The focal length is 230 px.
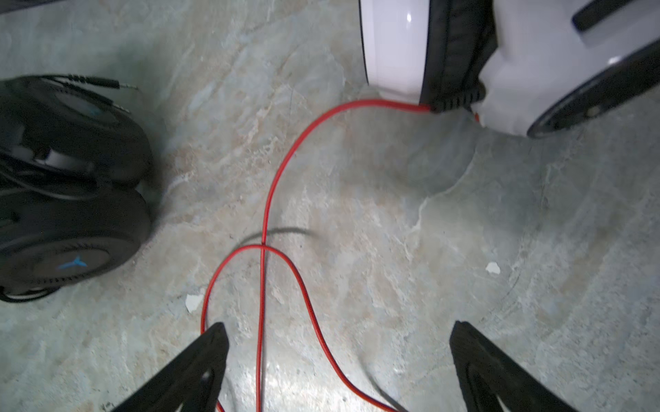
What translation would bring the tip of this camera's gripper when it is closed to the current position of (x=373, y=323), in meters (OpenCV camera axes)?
(0.027, 0.034, 0.079)

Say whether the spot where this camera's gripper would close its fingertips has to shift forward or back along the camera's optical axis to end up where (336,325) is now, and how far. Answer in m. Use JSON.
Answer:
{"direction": "forward", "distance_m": 0.085}

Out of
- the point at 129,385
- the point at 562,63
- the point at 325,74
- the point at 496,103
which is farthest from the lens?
the point at 129,385

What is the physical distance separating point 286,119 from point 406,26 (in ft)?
0.416

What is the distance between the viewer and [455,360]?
0.074 metres

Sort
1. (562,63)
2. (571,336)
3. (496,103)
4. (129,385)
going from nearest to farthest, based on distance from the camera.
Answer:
(562,63) → (496,103) → (571,336) → (129,385)

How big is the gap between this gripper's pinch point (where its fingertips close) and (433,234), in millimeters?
105

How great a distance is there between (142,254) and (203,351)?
21.4 centimetres

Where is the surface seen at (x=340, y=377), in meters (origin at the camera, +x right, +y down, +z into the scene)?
(0.001, 0.122, 0.172)

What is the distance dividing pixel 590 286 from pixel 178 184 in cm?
33.0

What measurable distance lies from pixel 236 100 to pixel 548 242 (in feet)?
0.875

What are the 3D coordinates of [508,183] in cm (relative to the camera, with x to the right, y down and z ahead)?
(11.5, -1.2, 15.9)

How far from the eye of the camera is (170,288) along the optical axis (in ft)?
0.719

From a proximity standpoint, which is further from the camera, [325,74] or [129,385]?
[129,385]

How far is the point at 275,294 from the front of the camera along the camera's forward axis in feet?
0.634

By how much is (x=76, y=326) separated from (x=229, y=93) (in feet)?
0.918

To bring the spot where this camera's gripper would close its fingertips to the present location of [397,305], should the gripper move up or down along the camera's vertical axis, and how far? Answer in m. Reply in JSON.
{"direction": "down", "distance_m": 0.020}

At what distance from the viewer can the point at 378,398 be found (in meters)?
0.169

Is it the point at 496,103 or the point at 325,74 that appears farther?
the point at 325,74

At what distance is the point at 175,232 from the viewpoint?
22.3cm

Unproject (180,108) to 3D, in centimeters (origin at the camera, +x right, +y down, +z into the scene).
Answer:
(-15.8, -8.8, 23.2)

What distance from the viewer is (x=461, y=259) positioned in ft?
0.533

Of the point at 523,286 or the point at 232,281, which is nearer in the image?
the point at 523,286

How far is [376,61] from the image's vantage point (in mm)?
118

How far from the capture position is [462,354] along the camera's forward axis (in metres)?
0.076

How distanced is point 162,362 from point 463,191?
29.6cm

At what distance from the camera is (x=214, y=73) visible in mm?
225
